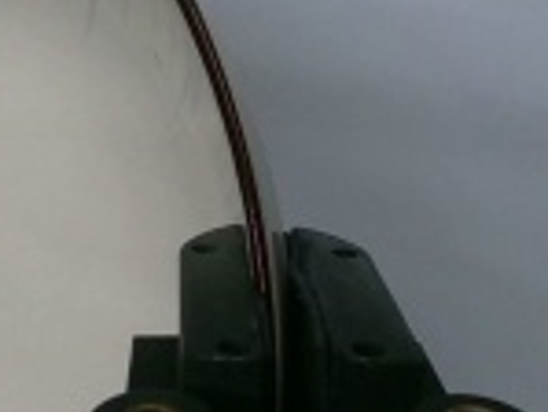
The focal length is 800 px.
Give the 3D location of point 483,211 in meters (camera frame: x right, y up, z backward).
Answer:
(0.047, -0.002, -0.187)

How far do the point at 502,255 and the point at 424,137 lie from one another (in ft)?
0.110

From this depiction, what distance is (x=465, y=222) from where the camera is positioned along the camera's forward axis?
0.188 meters

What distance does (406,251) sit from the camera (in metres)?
0.191

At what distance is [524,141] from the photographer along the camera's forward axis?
189mm

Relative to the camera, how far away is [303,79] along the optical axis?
8.28 inches

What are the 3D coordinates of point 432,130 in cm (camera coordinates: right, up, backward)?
(3.7, 1.8, -19.6)

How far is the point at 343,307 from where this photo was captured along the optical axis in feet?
0.290

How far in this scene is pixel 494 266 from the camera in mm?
184

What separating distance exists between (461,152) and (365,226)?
0.091 ft

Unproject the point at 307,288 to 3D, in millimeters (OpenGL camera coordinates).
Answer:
(4, -10, -95)

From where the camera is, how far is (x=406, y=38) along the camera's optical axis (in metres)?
0.205

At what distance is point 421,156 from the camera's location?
0.195m

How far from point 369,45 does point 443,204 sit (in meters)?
0.046

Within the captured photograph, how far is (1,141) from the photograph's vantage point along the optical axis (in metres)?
0.184

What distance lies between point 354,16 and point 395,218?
0.055m

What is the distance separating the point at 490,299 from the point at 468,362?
0.015 metres
